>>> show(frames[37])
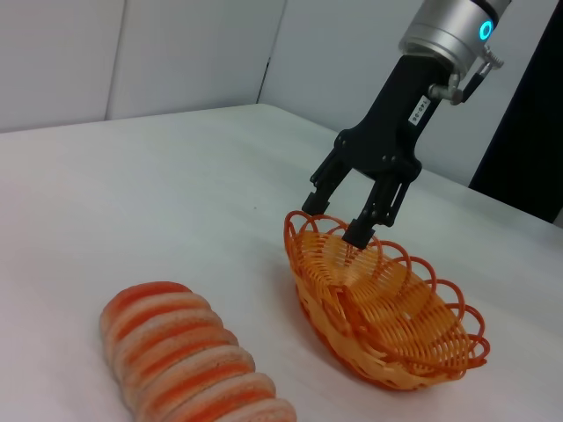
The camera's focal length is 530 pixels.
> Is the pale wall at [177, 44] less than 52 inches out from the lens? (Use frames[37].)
yes
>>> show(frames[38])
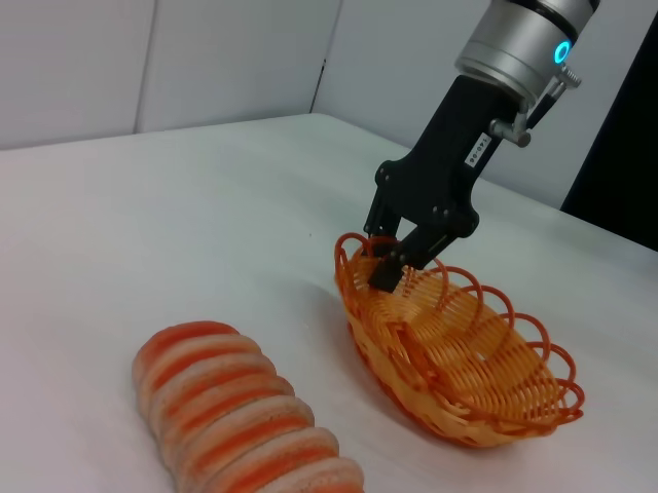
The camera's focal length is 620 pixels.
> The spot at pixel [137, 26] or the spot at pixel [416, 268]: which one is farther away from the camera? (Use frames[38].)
the spot at pixel [137, 26]
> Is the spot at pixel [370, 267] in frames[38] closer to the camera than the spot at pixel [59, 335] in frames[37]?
no
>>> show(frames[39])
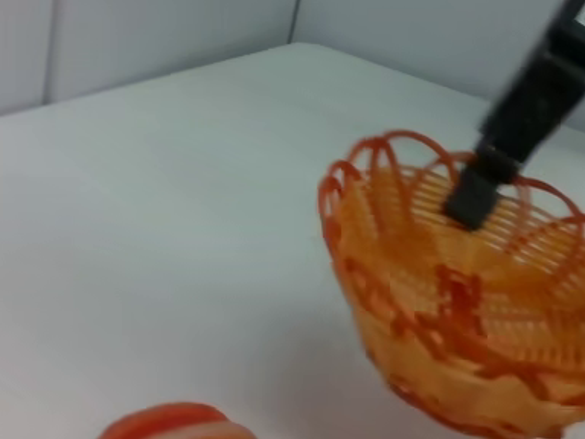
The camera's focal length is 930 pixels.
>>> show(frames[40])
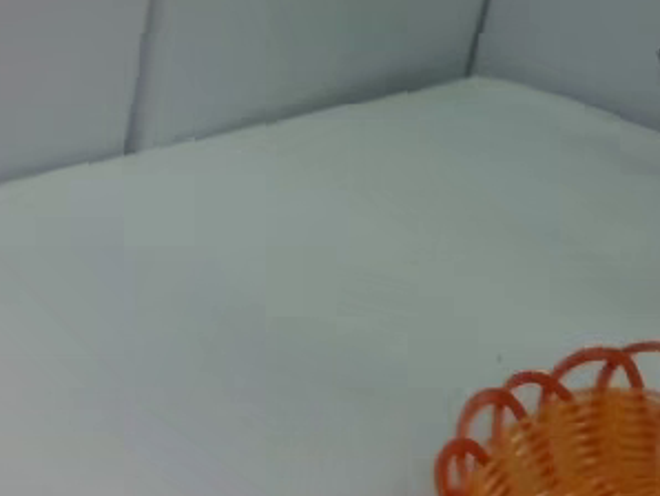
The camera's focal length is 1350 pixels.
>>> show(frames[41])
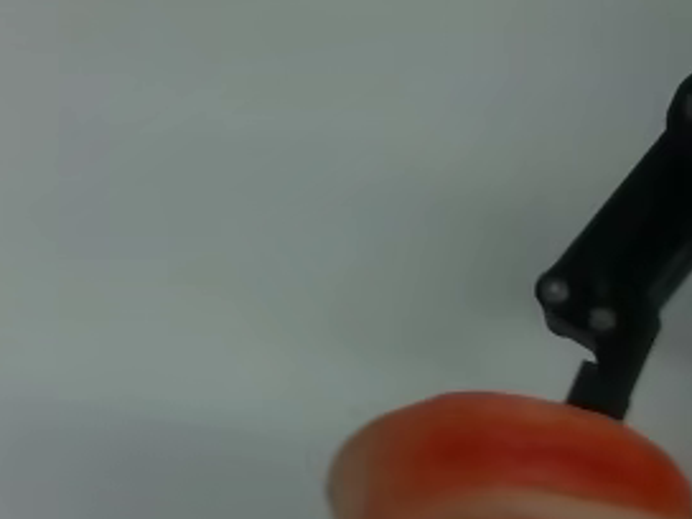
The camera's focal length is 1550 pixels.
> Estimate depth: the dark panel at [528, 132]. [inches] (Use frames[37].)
about 34.5 inches
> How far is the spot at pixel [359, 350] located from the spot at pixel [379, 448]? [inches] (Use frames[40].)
about 2.6 inches
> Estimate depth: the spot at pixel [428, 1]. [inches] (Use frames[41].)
about 19.1 inches
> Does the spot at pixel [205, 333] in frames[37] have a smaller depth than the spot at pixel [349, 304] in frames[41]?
yes
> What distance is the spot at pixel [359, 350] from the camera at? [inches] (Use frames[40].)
about 19.7 inches
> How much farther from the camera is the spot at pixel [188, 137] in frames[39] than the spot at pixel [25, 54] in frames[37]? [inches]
5.7 inches
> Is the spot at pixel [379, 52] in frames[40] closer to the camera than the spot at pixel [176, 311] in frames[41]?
no
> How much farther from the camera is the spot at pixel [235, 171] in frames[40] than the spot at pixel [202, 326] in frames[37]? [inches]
15.2 inches
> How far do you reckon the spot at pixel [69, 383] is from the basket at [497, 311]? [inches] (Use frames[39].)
about 7.0 inches
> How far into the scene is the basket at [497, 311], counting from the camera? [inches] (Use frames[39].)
about 15.6 inches
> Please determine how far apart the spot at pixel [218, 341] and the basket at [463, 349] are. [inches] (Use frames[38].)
about 7.0 inches
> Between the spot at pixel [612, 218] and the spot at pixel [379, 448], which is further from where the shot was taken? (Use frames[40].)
the spot at pixel [612, 218]
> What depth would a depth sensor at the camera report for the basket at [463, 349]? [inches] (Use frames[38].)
about 15.4 inches
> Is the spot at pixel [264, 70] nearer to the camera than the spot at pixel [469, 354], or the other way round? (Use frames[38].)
the spot at pixel [469, 354]
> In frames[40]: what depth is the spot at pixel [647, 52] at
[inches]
about 35.3 inches
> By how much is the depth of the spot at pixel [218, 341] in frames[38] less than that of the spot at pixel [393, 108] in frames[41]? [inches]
7.0 inches
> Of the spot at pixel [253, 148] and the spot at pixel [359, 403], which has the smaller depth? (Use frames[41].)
the spot at pixel [359, 403]
